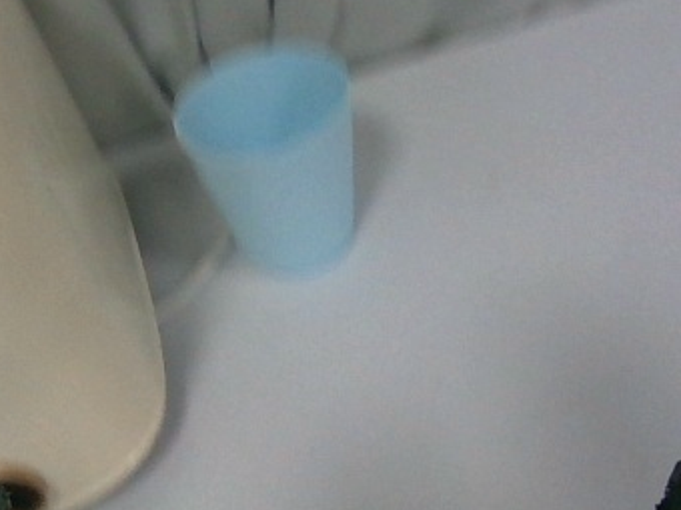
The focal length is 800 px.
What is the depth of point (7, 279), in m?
0.248
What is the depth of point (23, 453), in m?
0.276
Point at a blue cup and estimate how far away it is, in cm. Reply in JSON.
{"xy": [263, 121], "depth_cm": 42.6}
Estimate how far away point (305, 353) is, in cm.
39.8
